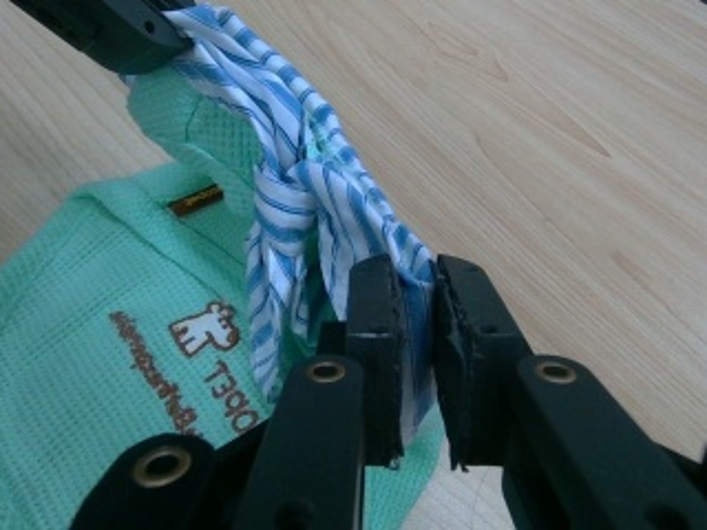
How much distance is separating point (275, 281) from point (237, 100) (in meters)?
0.04

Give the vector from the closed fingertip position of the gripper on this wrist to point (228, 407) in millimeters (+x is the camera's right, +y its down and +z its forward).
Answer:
(-58, 45, 63)

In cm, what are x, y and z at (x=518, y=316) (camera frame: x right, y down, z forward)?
(7.1, 2.2, 20.5)

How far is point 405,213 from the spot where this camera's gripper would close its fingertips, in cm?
11.7

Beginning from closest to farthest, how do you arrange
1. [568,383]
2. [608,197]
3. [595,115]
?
[568,383] < [608,197] < [595,115]

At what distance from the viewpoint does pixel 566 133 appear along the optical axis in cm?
25.9

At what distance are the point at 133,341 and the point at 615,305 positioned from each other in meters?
0.20

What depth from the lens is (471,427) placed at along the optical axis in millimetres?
74

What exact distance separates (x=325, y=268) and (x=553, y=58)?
0.840 ft

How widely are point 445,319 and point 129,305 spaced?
0.15 meters

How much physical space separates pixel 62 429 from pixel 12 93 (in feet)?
0.55

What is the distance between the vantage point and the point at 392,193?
9.00 inches

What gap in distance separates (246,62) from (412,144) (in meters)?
0.14

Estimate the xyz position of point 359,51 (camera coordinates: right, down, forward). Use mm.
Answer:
(3, -121, 271)

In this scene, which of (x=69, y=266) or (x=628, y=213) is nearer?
(x=69, y=266)

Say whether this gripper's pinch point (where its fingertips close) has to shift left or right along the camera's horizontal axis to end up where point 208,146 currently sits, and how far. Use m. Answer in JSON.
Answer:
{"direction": "left", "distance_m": 0.049}

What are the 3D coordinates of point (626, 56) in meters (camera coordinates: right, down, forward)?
(0.172, -0.132, 0.294)

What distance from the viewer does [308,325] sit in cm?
12.9

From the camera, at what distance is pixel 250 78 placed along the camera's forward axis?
4.25 inches

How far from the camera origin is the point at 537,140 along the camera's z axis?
0.834 feet

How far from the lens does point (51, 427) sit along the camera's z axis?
16.6cm

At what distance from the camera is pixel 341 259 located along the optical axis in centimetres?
10.0

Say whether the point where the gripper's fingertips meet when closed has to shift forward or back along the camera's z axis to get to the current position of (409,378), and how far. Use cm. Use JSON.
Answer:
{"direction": "back", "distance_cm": 2.3}

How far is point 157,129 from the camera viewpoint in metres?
0.12

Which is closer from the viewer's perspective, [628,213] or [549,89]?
[628,213]

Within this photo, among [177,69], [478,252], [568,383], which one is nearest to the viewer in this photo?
[568,383]

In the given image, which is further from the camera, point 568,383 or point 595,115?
point 595,115
